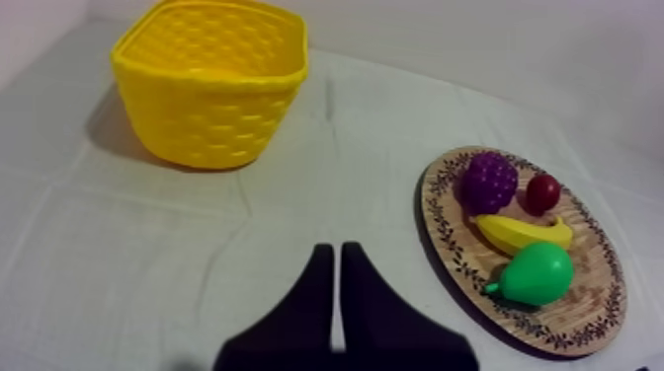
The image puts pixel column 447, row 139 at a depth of 54.7 cm.
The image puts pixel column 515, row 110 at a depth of 70.1 cm.
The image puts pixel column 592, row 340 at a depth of 31.8 cm.
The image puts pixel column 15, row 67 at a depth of 41.7 cm.
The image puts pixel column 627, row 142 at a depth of 78.1 cm.
